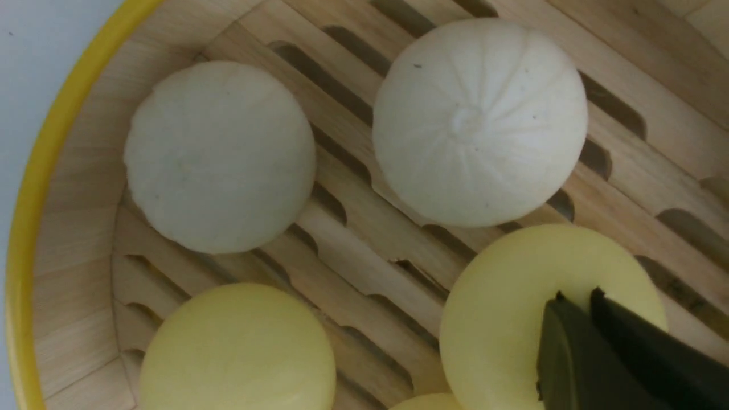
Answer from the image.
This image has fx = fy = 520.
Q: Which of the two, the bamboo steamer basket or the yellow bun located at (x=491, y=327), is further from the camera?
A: The bamboo steamer basket.
